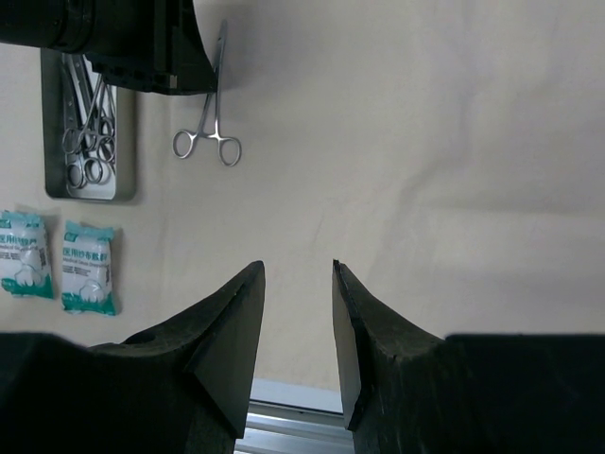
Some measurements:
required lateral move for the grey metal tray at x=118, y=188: Left.
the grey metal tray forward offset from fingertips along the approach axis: 18.7 cm.
